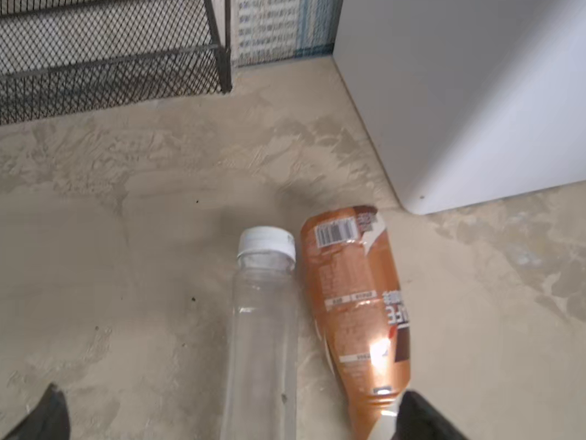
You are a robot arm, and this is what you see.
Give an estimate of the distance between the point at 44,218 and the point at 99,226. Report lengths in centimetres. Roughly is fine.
Around 5 centimetres, point to point.
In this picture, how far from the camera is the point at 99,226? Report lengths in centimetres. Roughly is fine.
About 29 centimetres from the camera.
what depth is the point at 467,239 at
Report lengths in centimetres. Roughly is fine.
The camera is 33 centimetres from the point at 467,239.
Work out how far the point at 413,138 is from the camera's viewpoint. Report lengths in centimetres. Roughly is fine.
That's 29 centimetres.
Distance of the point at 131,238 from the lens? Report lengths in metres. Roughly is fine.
Maybe 0.29 metres.
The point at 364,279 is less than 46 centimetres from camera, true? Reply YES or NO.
YES
